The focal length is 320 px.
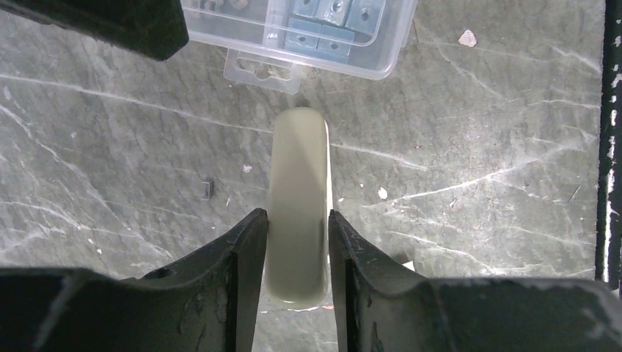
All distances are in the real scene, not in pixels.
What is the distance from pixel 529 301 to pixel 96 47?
264mm

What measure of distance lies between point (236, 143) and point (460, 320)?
0.660 feet

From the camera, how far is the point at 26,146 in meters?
0.236

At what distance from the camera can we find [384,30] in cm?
18.9

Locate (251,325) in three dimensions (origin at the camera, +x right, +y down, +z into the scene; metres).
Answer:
(-0.020, 0.051, 0.108)

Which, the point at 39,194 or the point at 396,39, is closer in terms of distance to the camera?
the point at 396,39

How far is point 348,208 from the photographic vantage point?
0.725 feet

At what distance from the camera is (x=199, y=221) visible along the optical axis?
236 millimetres

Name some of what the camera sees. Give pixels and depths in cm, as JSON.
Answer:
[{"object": "stapler", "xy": [297, 161], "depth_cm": 16.4}, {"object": "table", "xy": [477, 147], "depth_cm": 20.1}]

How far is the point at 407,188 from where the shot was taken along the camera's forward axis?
21.3cm

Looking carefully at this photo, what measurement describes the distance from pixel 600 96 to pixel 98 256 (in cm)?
36.8

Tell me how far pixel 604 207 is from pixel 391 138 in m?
0.144

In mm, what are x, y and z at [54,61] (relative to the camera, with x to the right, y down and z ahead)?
(-177, -81, 217)

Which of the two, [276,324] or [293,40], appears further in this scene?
[276,324]

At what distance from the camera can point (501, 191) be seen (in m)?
0.207

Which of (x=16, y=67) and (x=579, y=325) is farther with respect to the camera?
(x=16, y=67)

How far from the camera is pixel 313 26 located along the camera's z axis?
0.193m

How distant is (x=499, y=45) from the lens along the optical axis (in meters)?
0.185
